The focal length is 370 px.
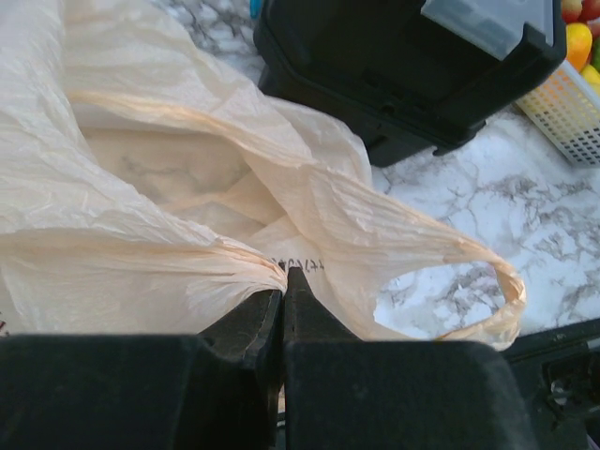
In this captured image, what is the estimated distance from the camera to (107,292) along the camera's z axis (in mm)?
140

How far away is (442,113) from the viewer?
30.6 centimetres

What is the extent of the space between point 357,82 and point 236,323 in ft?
0.807

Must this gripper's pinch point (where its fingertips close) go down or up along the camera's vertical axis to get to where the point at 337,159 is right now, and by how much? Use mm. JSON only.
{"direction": "up", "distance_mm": 72}

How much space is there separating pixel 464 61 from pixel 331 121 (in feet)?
0.328

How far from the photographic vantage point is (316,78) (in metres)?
0.277

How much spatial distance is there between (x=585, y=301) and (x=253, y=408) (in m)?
0.656

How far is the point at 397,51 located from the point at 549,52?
0.336 ft

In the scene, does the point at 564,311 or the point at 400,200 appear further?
the point at 564,311

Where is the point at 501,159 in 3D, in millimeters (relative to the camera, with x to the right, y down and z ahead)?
(287, -101, 527)

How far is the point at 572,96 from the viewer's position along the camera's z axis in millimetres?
478

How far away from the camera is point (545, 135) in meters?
0.579

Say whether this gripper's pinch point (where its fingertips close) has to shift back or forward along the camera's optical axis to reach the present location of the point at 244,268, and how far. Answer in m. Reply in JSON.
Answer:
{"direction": "back", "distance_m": 0.020}

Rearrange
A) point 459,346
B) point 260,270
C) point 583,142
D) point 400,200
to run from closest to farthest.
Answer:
point 459,346 < point 260,270 < point 400,200 < point 583,142

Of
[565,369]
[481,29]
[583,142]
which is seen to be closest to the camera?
[481,29]

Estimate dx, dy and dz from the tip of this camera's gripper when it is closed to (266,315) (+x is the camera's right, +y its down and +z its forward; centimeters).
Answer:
(-0.3, 0.3, -5.6)

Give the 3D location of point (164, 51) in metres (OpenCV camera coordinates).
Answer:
(-0.086, -0.112, 0.227)

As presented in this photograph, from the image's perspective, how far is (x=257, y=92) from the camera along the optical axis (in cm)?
25.6

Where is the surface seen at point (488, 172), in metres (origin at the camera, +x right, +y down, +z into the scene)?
(0.261, -0.080, 0.510)

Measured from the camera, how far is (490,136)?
20.73 inches

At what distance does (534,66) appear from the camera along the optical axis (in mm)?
249

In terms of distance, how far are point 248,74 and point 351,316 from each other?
0.883 ft

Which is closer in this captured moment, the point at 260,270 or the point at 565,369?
the point at 260,270

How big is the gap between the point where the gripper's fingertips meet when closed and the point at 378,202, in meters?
0.115

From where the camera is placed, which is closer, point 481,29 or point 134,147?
point 481,29

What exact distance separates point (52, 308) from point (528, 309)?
1.764ft

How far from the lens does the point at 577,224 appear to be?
57.2cm
